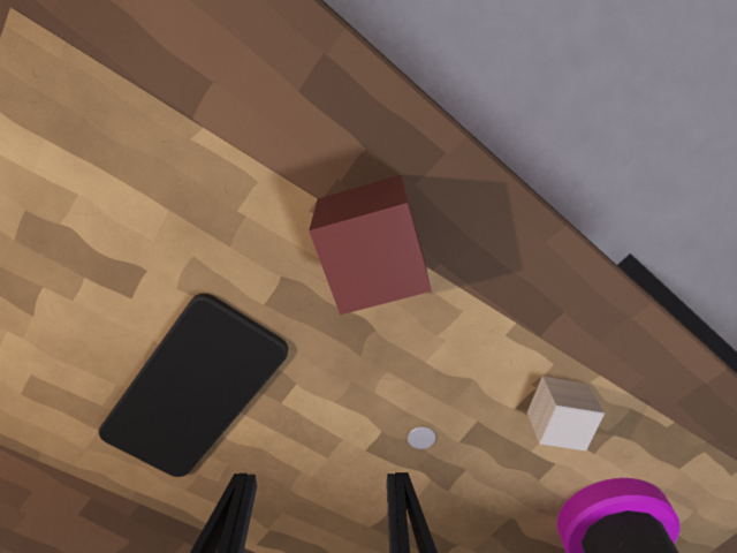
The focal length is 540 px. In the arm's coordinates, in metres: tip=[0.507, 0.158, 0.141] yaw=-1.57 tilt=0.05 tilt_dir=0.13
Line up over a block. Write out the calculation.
Block: pixel (369, 245)
Spot straight below the gripper: (346, 223)
Gap right in the image ≈ 0.012 m
Gap up in the image ≈ -0.013 m
Image right, in the arm's axes = (cos(yaw), sin(yaw)) = (cos(-1.57), sin(-1.57)) = (0.001, -1.000)
Image up, in the arm's axes = (-sin(yaw), cos(yaw)) = (1.000, 0.001)
Move = gap right × image right + gap up × image up = 0.012 × (0.001, -1.000) + (-0.013) × (1.000, 0.001) = (-0.013, -0.012) m
New position = tip + move = (0.507, 0.158) + (-0.013, -0.012) = (0.494, 0.146) m
Length of the move = √((-0.013)² + (-0.012)²) = 0.018 m
Lined up to begin with (within 0.02 m)? 0.018 < 0.02, so yes
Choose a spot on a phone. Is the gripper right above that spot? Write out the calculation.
Phone: pixel (194, 386)
Spot straight below the gripper: (346, 223)
Gap right in the image ≈ -0.109 m
Gap up in the image ≈ -0.136 m
Image right, in the arm's axes = (cos(yaw), sin(yaw)) = (cos(-1.57), sin(-1.57)) = (0.001, -1.000)
Image up, in the arm's axes = (-sin(yaw), cos(yaw)) = (1.000, 0.001)
Move = gap right × image right + gap up × image up = -0.109 × (0.001, -1.000) + (-0.136) × (1.000, 0.001) = (-0.136, 0.109) m
New position = tip + move = (0.507, 0.158) + (-0.136, 0.109) = (0.371, 0.267) m
Length of the move = √((-0.136)² + 0.109²) = 0.174 m
Lined up (within 0.02 m)? 0.174 ≥ 0.02, so no
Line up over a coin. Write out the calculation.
Coin: pixel (422, 437)
Spot straight below the gripper: (346, 223)
Gap right in the image ≈ 0.051 m
Gap up in the image ≈ -0.187 m
Image right, in the arm's axes = (cos(yaw), sin(yaw)) = (cos(-1.57), sin(-1.57)) = (0.001, -1.000)
Image up, in the arm's axes = (-sin(yaw), cos(yaw)) = (1.000, 0.001)
Move = gap right × image right + gap up × image up = 0.051 × (0.001, -1.000) + (-0.187) × (1.000, 0.001) = (-0.187, -0.051) m
New position = tip + move = (0.507, 0.158) + (-0.187, -0.051) = (0.320, 0.107) m
Length of the move = √((-0.187)² + (-0.051)²) = 0.194 m
Lined up to begin with (within 0.02 m)? 0.194 ≥ 0.02, so no
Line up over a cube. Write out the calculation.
Cube: pixel (564, 414)
Spot straight below the gripper: (346, 223)
Gap right in the image ≈ 0.139 m
Gap up in the image ≈ -0.139 m
Image right, in the arm's axes = (cos(yaw), sin(yaw)) = (cos(-1.57), sin(-1.57)) = (0.001, -1.000)
Image up, in the arm's axes = (-sin(yaw), cos(yaw)) = (1.000, 0.001)
Move = gap right × image right + gap up × image up = 0.139 × (0.001, -1.000) + (-0.139) × (1.000, 0.001) = (-0.139, -0.139) m
New position = tip + move = (0.507, 0.158) + (-0.139, -0.139) = (0.368, 0.019) m
Length of the move = √((-0.139)² + (-0.139)²) = 0.197 m
Lined up to begin with (within 0.02 m)? 0.197 ≥ 0.02, so no
